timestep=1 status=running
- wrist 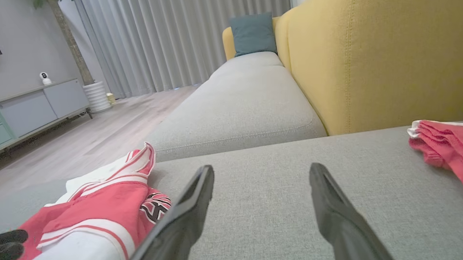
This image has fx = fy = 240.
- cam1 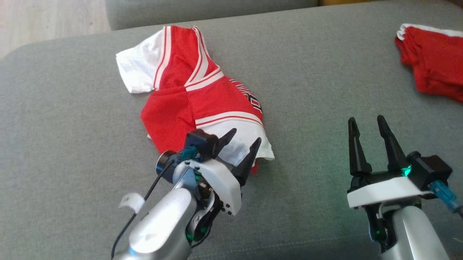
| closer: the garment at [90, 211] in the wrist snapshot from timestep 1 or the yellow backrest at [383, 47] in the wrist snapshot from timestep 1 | The garment. |
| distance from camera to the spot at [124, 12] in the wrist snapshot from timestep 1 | 373.0 centimetres. |
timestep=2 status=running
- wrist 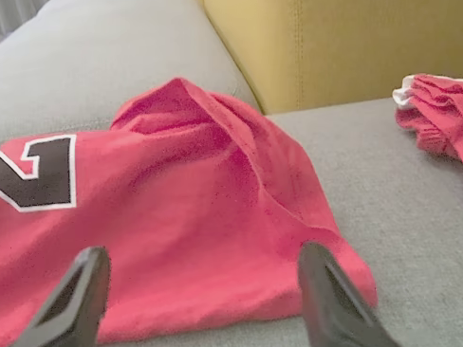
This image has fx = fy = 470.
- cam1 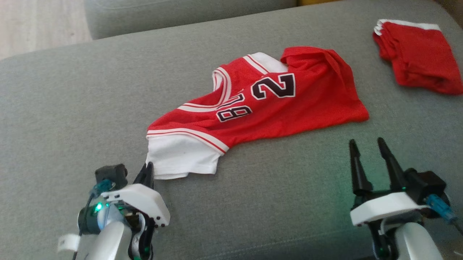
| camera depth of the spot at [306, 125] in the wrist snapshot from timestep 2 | 43.5 centimetres. |
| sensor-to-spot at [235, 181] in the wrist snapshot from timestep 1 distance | 34.6 centimetres. |
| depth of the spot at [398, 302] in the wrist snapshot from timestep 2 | 22.7 centimetres. |
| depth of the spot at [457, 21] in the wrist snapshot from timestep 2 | 58.2 centimetres. |
